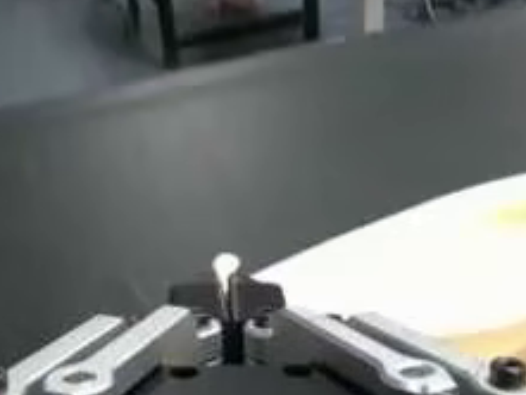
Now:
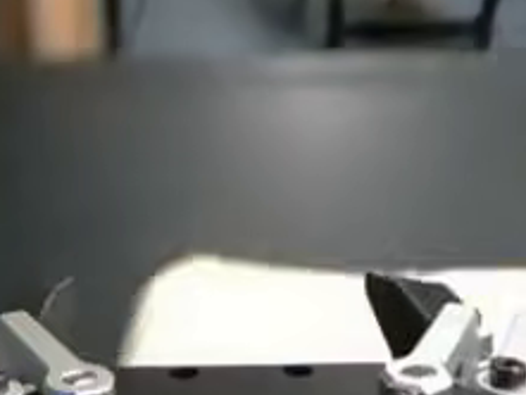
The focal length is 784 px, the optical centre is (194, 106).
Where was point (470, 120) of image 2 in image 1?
[215, 131]
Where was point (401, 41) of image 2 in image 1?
[238, 43]
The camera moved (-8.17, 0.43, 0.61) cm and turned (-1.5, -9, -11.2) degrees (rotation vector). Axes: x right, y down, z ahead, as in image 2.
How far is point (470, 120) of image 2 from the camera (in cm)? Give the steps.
In image 1: (215, 131)
Lens distortion: small
With the camera's turn undone = (215, 131) rotated by (1.5, 9, 11.2) degrees = (336, 127)
Shift in x = 336 - 470 = -134 px
Pixels from centre = 336 - 194 = 142 px
Depth = (focal length · move right - pixels from centre · move ahead) / shift = (784 · (-8.17) - 142 · 0.61) / (-134) = (-6405.28 - 86.62) / (-134) = -6491.9 / (-134) = 48.4 cm
